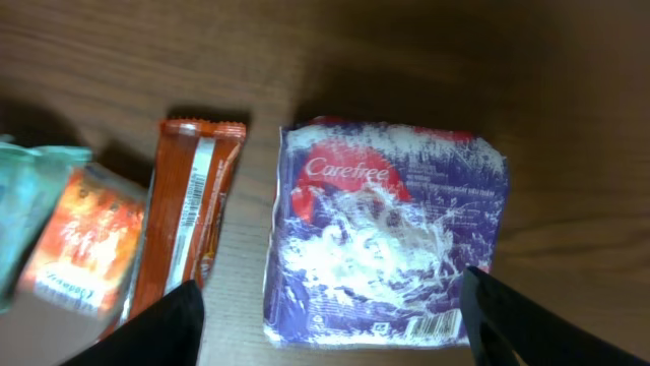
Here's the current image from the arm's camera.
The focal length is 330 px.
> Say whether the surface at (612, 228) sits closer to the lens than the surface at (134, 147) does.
no
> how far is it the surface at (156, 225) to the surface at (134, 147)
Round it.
2in
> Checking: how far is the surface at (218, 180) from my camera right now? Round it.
8in
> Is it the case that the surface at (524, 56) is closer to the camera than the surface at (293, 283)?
no
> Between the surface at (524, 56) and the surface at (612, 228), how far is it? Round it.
6in
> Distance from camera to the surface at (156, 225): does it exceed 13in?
no
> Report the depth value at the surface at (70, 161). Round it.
8in
